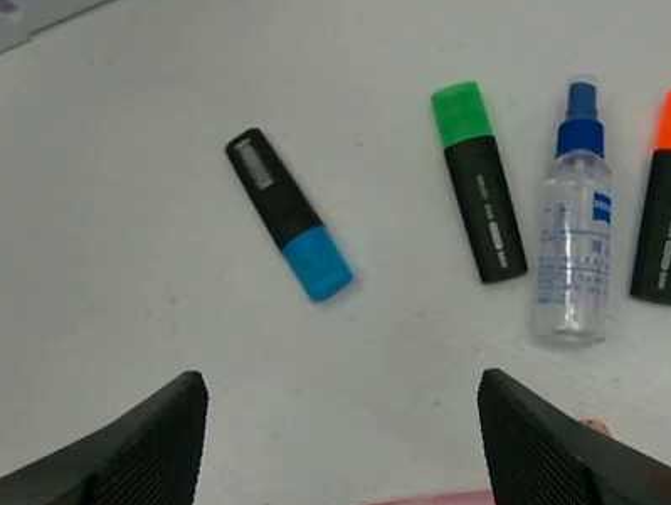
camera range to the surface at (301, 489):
32.8 centimeters
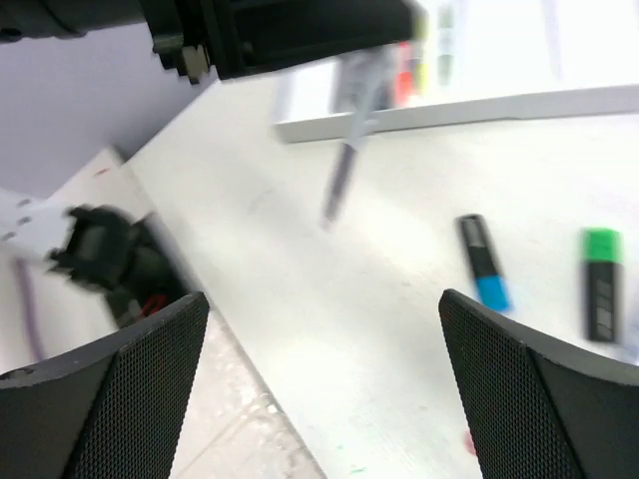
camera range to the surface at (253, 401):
41.9 centimeters
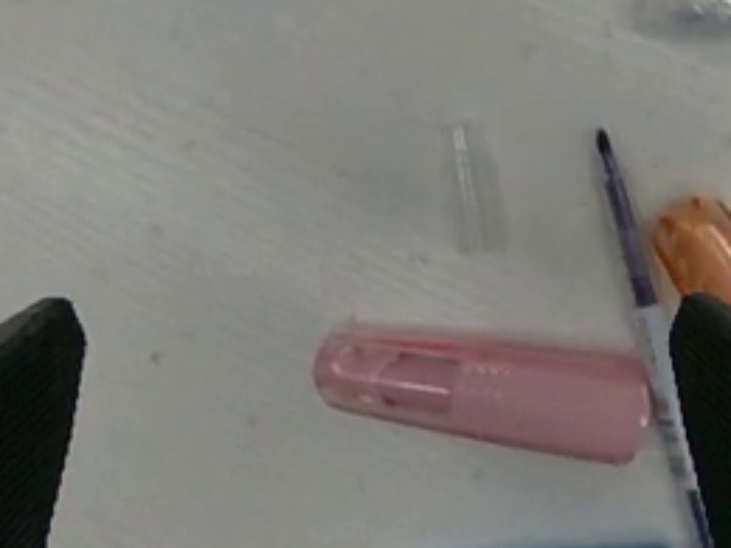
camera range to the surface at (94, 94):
29.7 centimeters
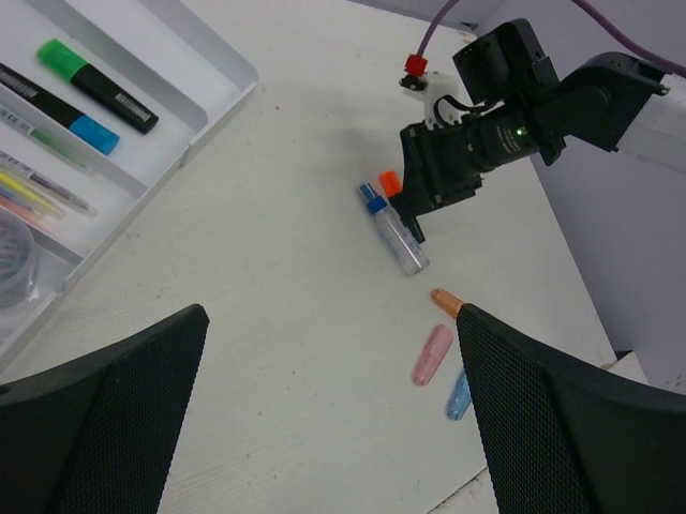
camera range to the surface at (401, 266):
53.6 centimeters
